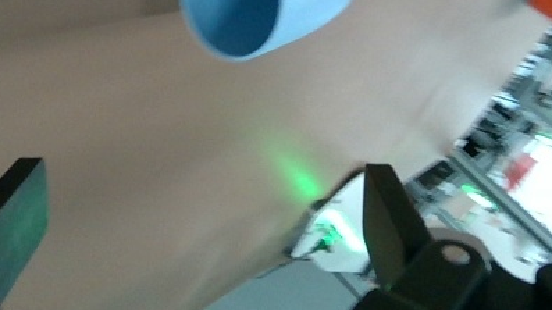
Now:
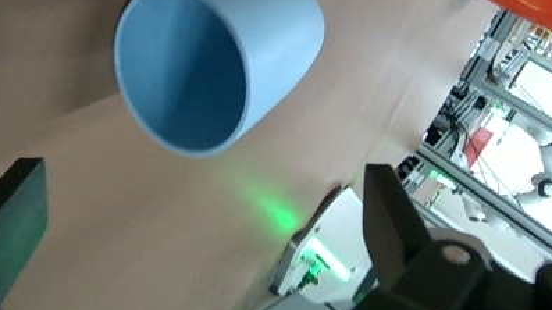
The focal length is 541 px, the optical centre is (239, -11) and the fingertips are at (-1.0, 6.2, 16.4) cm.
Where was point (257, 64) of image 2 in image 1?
out of view
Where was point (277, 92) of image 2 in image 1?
[307, 26]
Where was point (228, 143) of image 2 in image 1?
[258, 54]
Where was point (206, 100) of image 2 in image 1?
[248, 21]
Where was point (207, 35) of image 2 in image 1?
out of view
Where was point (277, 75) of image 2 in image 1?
[309, 13]
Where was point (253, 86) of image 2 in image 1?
[286, 11]
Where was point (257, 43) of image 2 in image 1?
out of view
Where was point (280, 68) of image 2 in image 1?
[312, 8]
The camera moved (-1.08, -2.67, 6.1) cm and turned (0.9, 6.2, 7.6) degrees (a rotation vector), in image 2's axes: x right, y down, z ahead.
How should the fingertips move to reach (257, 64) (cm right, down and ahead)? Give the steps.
Match in image 1: out of view, so can't triangulate
Estimated depth: about 22.7 cm
Right of the camera = (x - centre x) * depth / focal length = (257 - 239) * 22.7 / 541 = 0.8 cm
Down from the camera = (y - centre y) * depth / focal length = (64 - (-11)) * 22.7 / 541 = 3.1 cm
From the fingertips = (right, down, depth) - fingertips = (0.8, 3.1, 22.7) - (-1.0, 6.2, 16.4) = (1.8, -3.1, 6.3) cm
Would closing now pinch that exact spot? no
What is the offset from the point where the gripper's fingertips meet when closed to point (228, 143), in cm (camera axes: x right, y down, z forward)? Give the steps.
Match in image 1: (258, 54)
Lens distortion: small
Without the rotation = (258, 54) rotated by (-0.9, -6.2, -7.6) degrees = (209, 63)
Parallax in y = 63 - 143 = -80 px
Pixels from centre = 63 - (-11) = 74 px
Depth = (focal length * move down - pixels from centre * move ahead) / parallax = (541 * (-2.67) - 74 * 6.1) / (-80) = (-1444.47 - 451.4) / (-80) = -1895.87 / (-80) = 23.7 cm
Right of the camera = (x - centre x) * depth / focal length = (228 - 239) * 23.7 / 541 = -0.5 cm
Down from the camera = (y - centre y) * depth / focal length = (143 - (-11)) * 23.7 / 541 = 6.7 cm
From the fingertips = (right, down, depth) - fingertips = (-0.5, 6.7, 23.7) - (-1.0, 6.2, 16.4) = (0.5, 0.5, 7.3) cm
Would closing now pinch that exact spot? no
